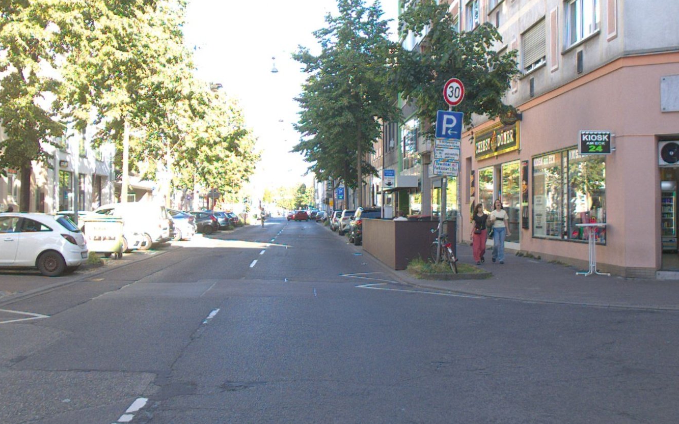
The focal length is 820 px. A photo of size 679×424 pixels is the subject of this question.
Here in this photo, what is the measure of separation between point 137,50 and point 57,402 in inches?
716

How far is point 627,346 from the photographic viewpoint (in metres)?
9.76

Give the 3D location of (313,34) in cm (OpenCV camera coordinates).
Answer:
(-146, -958, 4634)

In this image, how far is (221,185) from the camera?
6815 cm

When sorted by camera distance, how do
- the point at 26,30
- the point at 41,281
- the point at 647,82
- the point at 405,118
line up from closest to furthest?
1. the point at 647,82
2. the point at 41,281
3. the point at 26,30
4. the point at 405,118

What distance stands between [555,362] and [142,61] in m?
17.9

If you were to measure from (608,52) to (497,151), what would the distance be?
999 cm

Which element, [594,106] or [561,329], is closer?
[561,329]

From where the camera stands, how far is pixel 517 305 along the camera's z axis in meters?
14.3

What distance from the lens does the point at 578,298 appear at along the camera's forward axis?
15.2 m

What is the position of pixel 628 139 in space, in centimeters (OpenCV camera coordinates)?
(616, -148, 1763)

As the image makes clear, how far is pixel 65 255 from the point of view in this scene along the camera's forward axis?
1933 centimetres

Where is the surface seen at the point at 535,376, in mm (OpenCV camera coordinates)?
(1869, 1503, 7941)

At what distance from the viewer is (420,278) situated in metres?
19.2

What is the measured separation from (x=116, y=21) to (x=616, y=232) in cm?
1325

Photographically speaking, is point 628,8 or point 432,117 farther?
point 432,117

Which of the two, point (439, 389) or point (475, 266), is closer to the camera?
point (439, 389)

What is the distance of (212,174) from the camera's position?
57.7 m

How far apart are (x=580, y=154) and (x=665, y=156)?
5.70ft

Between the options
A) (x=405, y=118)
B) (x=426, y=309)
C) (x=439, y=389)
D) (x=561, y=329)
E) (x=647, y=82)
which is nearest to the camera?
(x=439, y=389)

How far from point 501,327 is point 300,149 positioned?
48.1m

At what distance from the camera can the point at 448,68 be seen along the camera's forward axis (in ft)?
63.9

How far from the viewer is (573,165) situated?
21.4 metres
